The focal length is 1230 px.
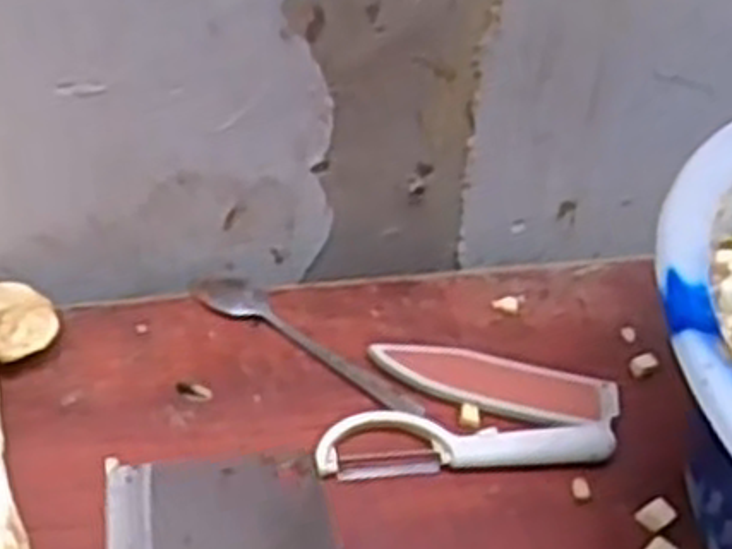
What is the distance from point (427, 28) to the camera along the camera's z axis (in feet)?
1.990

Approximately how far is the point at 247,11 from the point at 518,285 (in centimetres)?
21.0

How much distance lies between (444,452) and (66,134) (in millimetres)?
229

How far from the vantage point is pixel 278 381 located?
0.584 metres

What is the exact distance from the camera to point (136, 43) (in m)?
0.558

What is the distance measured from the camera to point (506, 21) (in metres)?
0.622

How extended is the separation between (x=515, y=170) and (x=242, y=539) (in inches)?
12.45

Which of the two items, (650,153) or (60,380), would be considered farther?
(650,153)

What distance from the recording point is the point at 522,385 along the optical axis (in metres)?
0.599

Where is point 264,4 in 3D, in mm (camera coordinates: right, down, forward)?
(-47, -124, 568)

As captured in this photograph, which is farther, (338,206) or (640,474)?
(338,206)

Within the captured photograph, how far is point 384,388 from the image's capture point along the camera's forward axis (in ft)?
1.929

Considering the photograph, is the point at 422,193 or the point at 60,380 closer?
the point at 60,380

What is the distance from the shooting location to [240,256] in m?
0.654

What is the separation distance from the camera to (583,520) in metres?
0.553

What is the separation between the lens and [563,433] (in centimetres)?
58.0

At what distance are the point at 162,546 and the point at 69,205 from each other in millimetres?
219

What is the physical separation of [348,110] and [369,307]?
100mm

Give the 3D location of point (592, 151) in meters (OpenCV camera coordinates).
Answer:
(0.125, -0.068, 0.694)

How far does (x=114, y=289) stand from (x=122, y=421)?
0.106 m

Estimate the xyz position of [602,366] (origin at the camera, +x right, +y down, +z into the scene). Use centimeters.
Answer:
(11.7, 4.6, 61.8)
